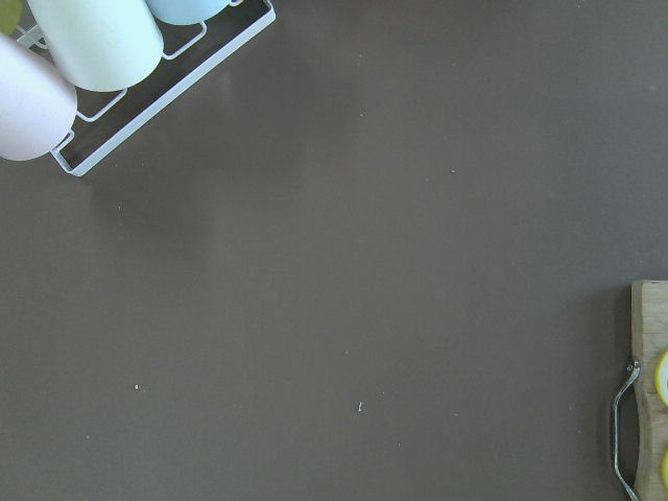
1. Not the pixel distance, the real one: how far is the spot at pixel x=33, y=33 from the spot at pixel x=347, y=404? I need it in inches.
16 inches
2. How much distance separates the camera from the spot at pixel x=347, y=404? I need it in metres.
0.39 metres
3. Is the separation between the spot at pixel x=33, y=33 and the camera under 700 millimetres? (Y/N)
Y
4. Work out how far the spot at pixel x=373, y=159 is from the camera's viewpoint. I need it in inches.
16 inches
